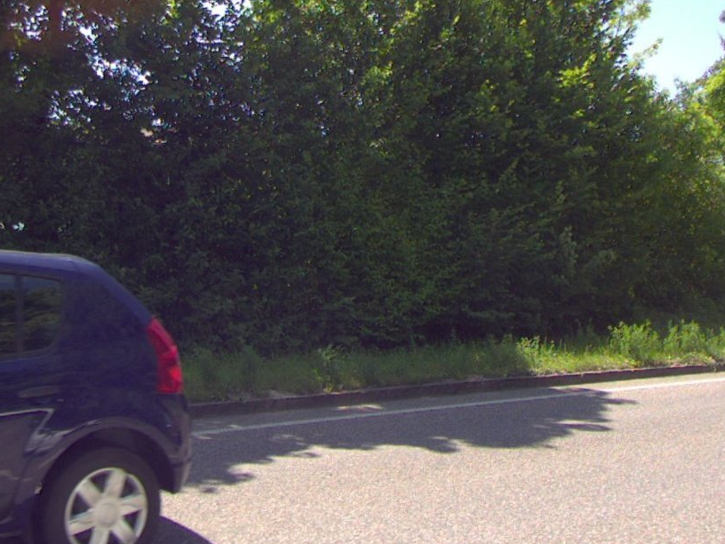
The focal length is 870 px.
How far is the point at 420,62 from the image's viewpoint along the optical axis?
14.8 metres

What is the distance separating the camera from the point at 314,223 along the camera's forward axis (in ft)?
43.5

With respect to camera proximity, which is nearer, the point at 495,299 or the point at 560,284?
the point at 495,299

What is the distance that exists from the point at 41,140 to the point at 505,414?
693 cm

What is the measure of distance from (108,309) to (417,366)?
511 cm

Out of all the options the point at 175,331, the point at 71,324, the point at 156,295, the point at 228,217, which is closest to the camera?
the point at 71,324

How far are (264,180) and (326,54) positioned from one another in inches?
108

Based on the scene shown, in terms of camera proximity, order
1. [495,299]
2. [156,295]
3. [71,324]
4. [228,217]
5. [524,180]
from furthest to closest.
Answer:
[524,180], [495,299], [228,217], [156,295], [71,324]

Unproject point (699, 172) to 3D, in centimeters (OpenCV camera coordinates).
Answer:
(753, -221, 2203)

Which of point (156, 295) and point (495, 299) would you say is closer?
point (156, 295)

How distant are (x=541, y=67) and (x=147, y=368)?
14056 mm

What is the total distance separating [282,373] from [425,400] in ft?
13.6

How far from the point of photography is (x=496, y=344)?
37.4 ft

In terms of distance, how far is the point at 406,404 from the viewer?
27.5ft

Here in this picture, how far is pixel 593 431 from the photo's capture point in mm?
7419

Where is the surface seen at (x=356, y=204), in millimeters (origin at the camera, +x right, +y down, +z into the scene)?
(-124, -1014, 14056)

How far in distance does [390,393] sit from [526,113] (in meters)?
8.54

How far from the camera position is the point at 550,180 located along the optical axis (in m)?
15.3

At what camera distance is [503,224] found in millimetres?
15171

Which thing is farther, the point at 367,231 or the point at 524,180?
the point at 524,180

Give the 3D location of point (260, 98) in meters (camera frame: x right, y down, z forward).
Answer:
(-1.54, -2.52, 13.13)

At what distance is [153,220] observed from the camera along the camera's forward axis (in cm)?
1183

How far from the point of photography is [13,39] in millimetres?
10967
